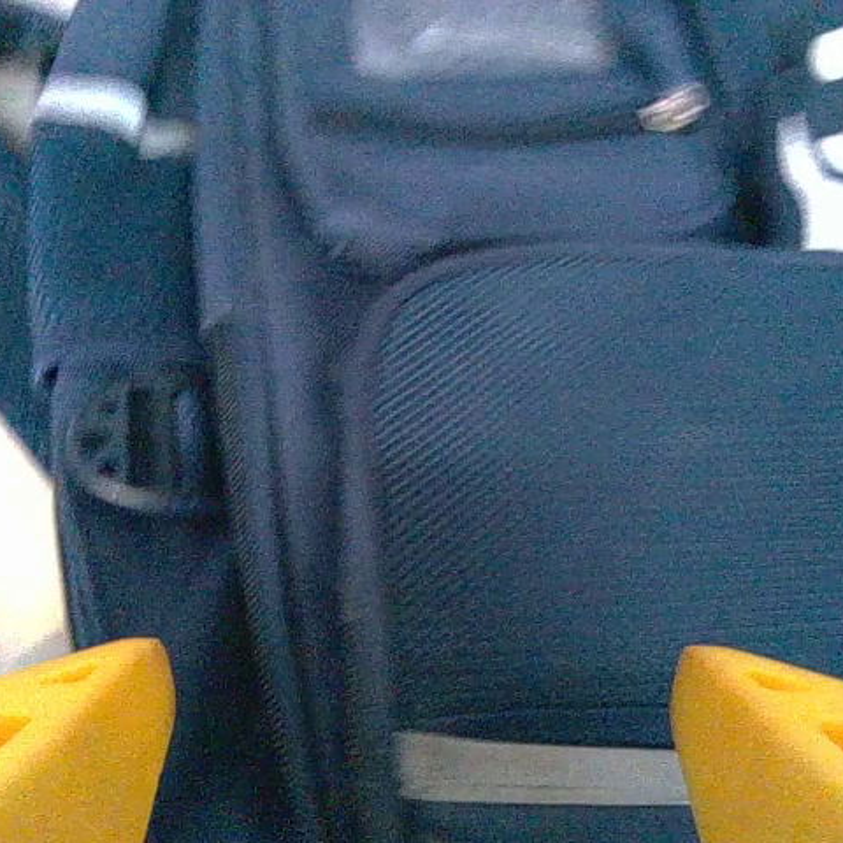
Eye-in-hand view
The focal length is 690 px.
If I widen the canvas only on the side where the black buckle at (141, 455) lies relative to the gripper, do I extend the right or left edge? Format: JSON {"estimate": "left"}
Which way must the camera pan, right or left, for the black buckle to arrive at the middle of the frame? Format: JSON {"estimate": "left"}
